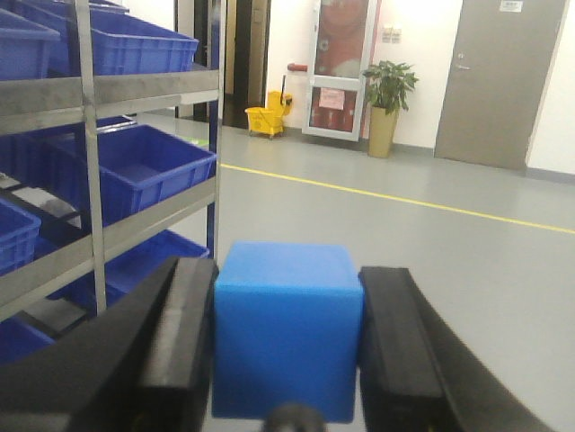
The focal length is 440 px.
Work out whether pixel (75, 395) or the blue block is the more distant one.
The blue block.
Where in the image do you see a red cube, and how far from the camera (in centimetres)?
Not visible.
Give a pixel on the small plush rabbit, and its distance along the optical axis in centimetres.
Small plush rabbit not found.
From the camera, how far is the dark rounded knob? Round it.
Around 8 centimetres.
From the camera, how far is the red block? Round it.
Not visible.
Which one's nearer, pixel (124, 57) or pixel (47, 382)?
Pixel (47, 382).
